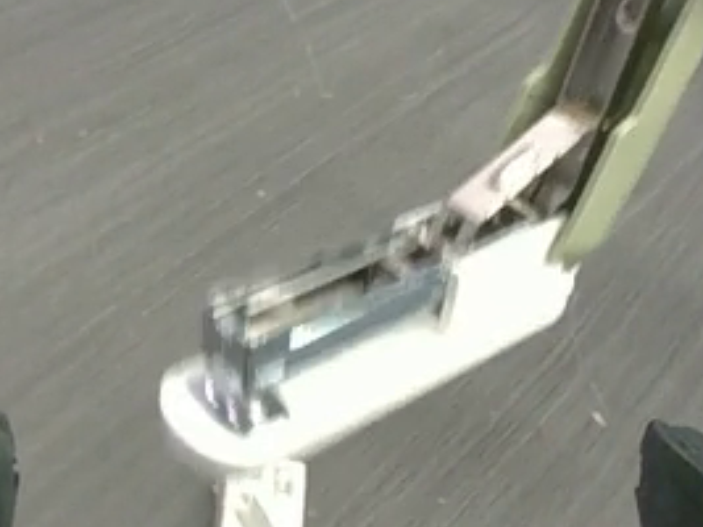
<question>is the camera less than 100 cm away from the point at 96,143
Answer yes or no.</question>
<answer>Yes.</answer>
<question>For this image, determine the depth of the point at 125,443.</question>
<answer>43.9 cm.</answer>
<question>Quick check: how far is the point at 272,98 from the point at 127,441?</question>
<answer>23.3 cm.</answer>
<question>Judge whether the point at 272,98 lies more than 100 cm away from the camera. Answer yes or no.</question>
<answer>No.</answer>
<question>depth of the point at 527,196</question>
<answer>24.4 cm.</answer>
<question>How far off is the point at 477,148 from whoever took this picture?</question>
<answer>63.1 cm.</answer>
